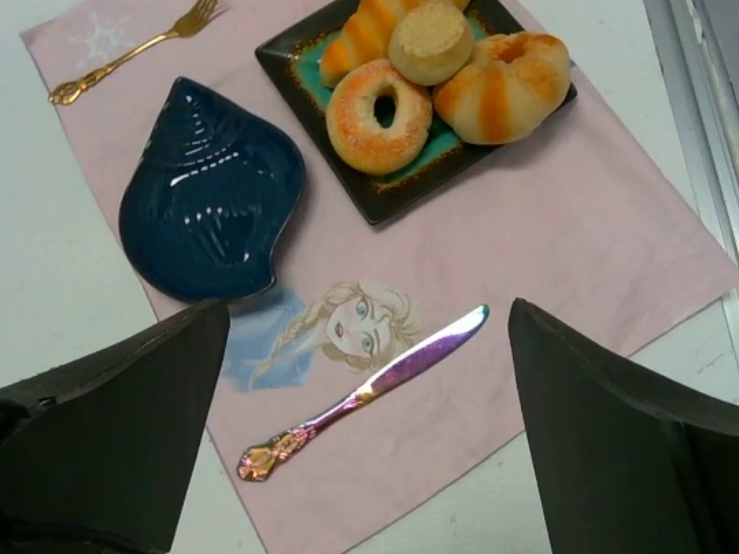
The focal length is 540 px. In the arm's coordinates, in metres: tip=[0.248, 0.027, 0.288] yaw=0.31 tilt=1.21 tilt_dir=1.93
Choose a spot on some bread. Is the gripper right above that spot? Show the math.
Bread: at (513, 82)
Spot straight below the gripper: (426, 386)
Offset right in the image: about 0.071 m
Offset up in the image: about 0.211 m
Image right, in the arm's axes = (cos(yaw), sin(yaw)) = (cos(0.31), sin(0.31)) = (0.952, 0.305)
Image up, in the arm's axes = (-sin(yaw), cos(yaw)) = (-0.305, 0.952)
Move = offset right * image right + offset up * image up = 0.071 * (0.952, 0.305) + 0.211 * (-0.305, 0.952) = (0.003, 0.223) m
Target = tip + move = (0.248, 0.027) + (0.003, 0.223) = (0.251, 0.250) m
Distance to move = sqrt(0.003^2 + 0.223^2) = 0.223 m
Lined up (within 0.02 m)? 0.223 >= 0.02, so no
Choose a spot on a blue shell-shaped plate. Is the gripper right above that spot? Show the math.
Blue shell-shaped plate: at (217, 183)
Spot straight below the gripper: (426, 386)
Offset right in the image: about -0.171 m
Offset up in the image: about 0.163 m
Image right, in the arm's axes = (cos(yaw), sin(yaw)) = (cos(0.31), sin(0.31)) = (0.952, 0.305)
Image up, in the arm's axes = (-sin(yaw), cos(yaw)) = (-0.305, 0.952)
Move = offset right * image right + offset up * image up = -0.171 * (0.952, 0.305) + 0.163 * (-0.305, 0.952) = (-0.213, 0.103) m
Target = tip + move = (0.248, 0.027) + (-0.213, 0.103) = (0.035, 0.130) m
Distance to move = sqrt((-0.213)^2 + 0.103^2) = 0.237 m
Lined up (within 0.02 m)? 0.237 >= 0.02, so no
